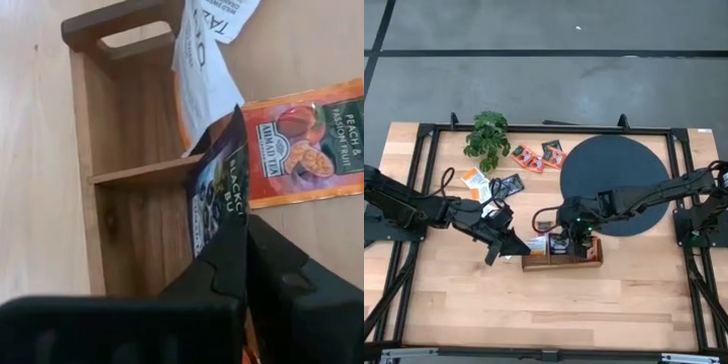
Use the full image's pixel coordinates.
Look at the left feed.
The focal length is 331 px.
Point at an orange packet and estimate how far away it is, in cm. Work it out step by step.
Position in the image: (316, 144)
Endpoints: (297, 94), (320, 199)
Size in pixels = sqrt((320 - 297)^2 + (199 - 94)^2) = 107 px
Actual size: about 6.5 cm
Distance = focal length * actual size / size in pixels = 331 * 6.5 / 107 = 20.1 cm
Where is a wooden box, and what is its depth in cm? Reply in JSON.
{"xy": [112, 184], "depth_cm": 17.2}
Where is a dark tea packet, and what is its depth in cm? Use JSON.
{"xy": [218, 199], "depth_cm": 13.2}
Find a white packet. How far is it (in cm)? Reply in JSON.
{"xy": [204, 71], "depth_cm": 13.6}
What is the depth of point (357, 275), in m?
0.178
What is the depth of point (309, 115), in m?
0.195
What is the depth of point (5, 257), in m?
0.225
